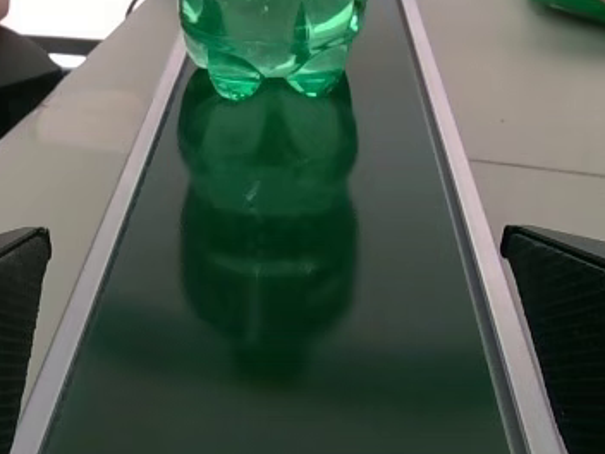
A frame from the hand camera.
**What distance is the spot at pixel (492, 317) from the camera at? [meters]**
Approximately 0.144 m.

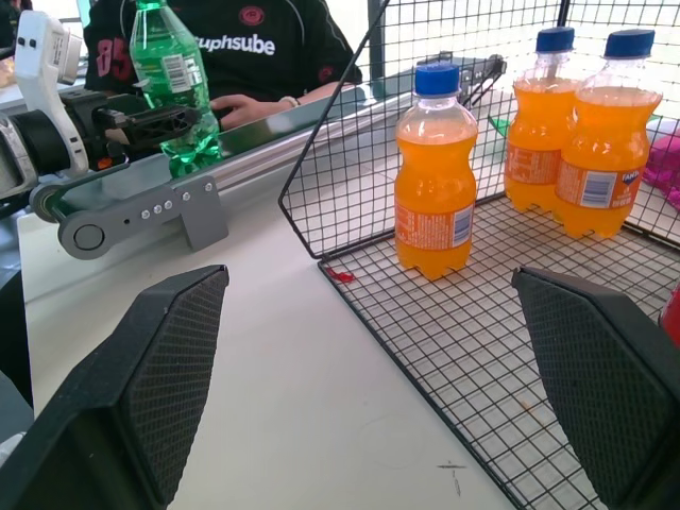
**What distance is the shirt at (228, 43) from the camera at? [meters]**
Approximately 0.849 m.

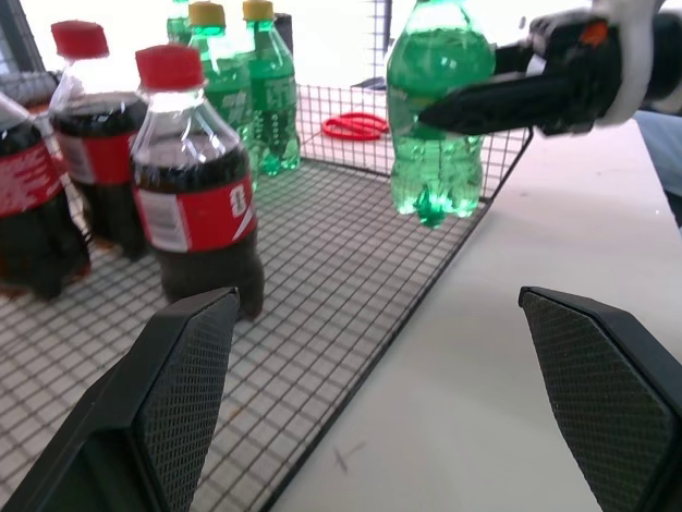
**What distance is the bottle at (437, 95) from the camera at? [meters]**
Approximately 0.243 m.

